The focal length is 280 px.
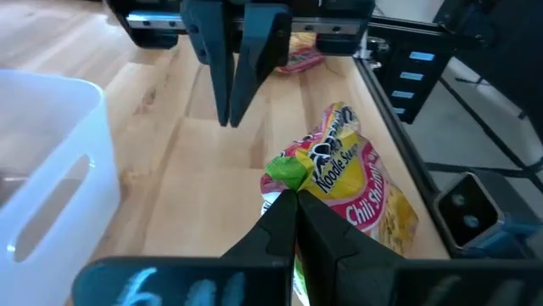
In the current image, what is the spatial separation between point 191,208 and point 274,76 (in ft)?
0.74

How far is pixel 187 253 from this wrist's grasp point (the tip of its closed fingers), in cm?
10.6

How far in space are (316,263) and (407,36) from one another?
572mm

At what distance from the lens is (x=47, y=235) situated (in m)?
0.13

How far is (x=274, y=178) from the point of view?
111 millimetres

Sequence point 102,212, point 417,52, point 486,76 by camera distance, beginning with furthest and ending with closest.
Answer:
point 486,76 → point 417,52 → point 102,212

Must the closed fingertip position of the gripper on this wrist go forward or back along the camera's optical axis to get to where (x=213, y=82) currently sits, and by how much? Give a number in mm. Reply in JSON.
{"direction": "forward", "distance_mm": 66}

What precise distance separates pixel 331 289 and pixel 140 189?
0.19 meters

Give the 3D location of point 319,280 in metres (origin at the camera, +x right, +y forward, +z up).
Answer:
(0.012, 0.074, -0.034)

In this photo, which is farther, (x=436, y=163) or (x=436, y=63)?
(x=436, y=163)

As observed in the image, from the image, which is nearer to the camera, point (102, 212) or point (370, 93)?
point (102, 212)

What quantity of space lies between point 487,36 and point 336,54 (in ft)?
1.62

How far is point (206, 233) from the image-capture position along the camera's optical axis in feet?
0.62

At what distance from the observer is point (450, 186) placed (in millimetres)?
208

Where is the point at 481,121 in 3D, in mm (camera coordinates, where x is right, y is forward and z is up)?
(1648, 2152, 264)

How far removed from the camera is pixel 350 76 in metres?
0.39

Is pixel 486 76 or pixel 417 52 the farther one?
pixel 486 76

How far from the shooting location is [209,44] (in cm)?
17.9

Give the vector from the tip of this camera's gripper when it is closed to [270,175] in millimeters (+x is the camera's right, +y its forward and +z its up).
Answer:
(-11, 3, 11)

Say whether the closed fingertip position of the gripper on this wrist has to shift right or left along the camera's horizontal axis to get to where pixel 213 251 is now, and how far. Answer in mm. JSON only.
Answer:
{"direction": "left", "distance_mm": 50}

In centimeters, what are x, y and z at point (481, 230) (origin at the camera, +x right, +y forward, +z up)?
(13.6, 17.8, -4.9)

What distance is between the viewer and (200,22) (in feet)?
0.58

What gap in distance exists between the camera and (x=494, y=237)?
0.563 feet

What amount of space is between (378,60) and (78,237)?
1.859ft

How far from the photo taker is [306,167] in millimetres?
112

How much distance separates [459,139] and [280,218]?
2.27 meters

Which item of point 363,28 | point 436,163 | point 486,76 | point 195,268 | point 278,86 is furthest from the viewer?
point 486,76
